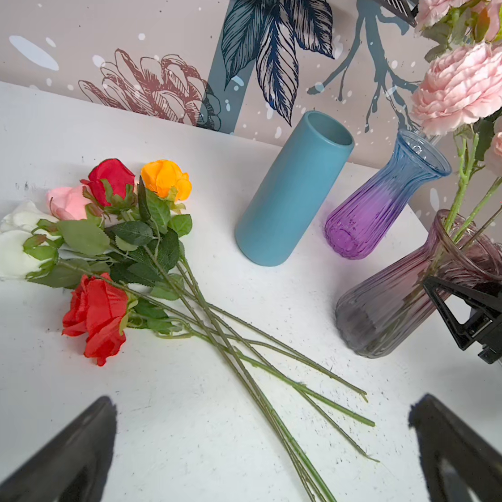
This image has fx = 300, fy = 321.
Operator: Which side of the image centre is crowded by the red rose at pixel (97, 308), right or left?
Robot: left
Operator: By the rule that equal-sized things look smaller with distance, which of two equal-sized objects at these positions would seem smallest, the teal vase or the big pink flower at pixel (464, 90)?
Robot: the teal vase
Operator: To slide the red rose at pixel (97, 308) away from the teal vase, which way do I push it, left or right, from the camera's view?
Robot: left
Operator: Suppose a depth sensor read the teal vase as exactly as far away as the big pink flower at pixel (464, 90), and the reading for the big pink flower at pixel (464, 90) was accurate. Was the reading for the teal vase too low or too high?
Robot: too low
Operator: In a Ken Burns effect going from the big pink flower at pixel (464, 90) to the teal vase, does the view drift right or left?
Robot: left
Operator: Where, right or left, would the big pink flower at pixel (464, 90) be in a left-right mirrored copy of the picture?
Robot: left
